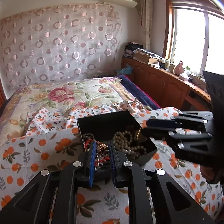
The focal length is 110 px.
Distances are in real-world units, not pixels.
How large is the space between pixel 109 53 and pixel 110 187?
2149mm

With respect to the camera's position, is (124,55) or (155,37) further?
(124,55)

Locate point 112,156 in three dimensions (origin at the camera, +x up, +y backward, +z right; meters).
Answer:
(-0.040, -0.090, 0.001)

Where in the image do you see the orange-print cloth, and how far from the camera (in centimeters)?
[37, 155], 18.5 centimeters

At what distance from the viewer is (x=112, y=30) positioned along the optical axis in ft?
5.24

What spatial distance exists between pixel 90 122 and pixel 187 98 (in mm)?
1319

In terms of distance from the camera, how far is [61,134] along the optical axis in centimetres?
24.7

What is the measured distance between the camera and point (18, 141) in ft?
0.64

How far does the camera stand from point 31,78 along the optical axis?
145.1 cm

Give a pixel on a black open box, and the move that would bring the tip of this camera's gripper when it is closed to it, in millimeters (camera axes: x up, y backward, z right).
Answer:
[103,119], offset (25, -117, -9)

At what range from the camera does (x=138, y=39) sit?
1.88 metres

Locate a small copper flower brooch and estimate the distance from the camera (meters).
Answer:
(102,148), 0.213 meters

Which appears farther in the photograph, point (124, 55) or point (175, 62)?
point (124, 55)

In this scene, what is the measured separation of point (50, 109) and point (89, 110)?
1.052 ft

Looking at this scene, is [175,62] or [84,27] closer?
[84,27]

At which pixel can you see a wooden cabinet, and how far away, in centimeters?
(163, 82), 137.3 centimeters

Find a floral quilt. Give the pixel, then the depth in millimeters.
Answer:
[61,96], 909 millimeters

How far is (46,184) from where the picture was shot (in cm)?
4.9

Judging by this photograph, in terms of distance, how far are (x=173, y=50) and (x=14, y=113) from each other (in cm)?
244.3

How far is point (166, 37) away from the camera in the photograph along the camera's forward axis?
1.38m

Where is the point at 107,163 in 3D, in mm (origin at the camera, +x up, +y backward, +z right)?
(-95, -180, -7)

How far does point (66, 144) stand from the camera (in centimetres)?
22.5
